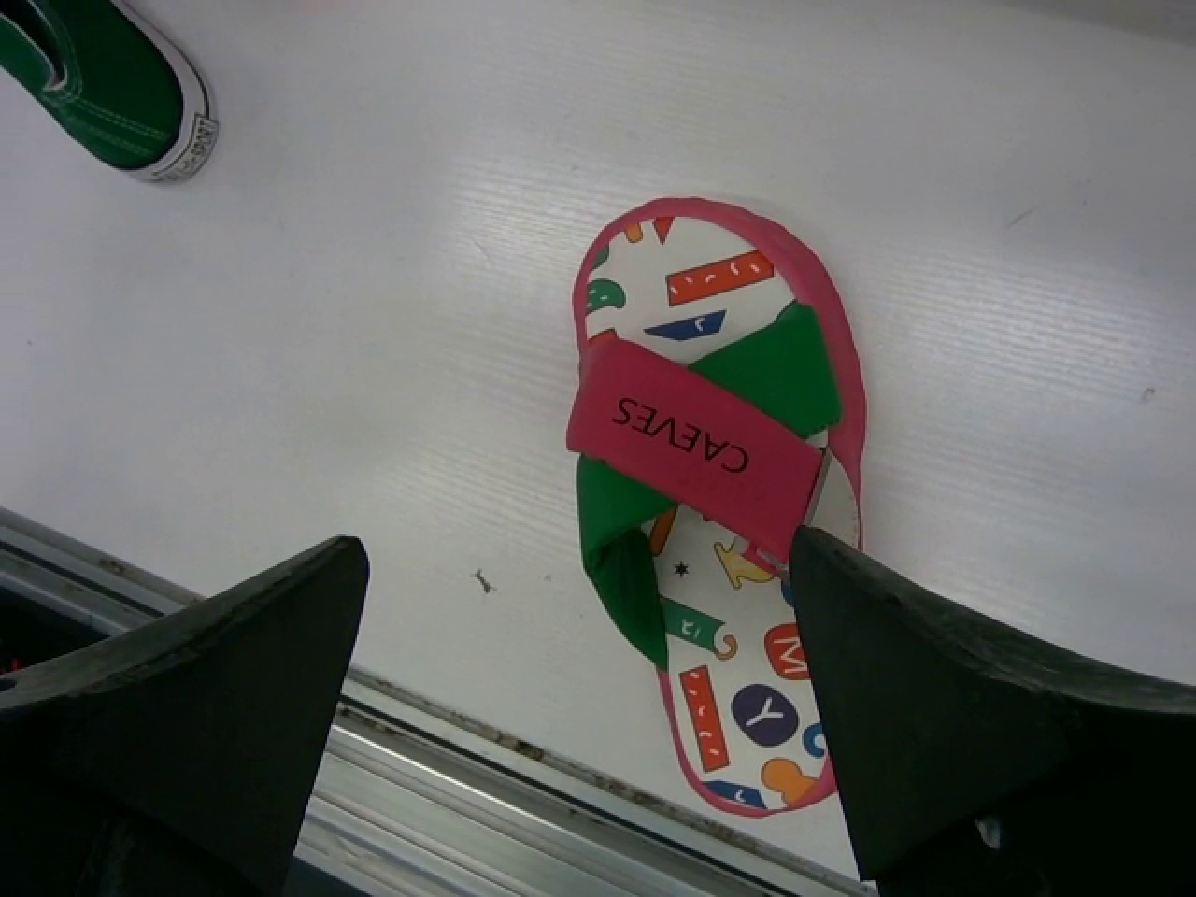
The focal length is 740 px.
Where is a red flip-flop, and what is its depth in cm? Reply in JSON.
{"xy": [716, 425], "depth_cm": 24.3}
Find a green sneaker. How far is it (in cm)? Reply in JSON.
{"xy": [105, 73], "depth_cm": 33.4}
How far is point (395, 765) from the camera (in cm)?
39.5
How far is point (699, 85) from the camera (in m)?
0.308
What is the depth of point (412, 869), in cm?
40.0
